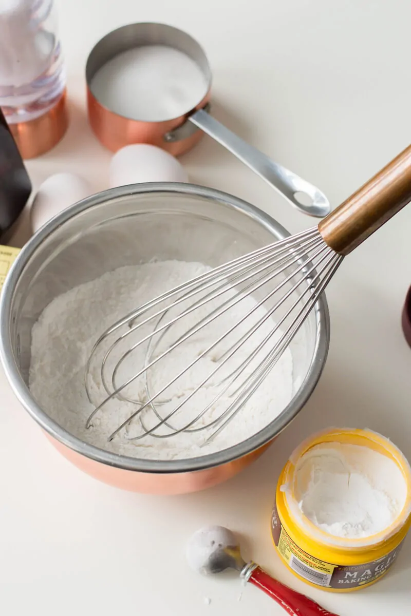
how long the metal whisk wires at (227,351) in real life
Roughly 16.8 cm at its longest.
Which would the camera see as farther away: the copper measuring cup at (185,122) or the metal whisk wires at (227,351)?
The copper measuring cup is further away.
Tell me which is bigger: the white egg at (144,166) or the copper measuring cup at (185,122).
Probably the copper measuring cup.
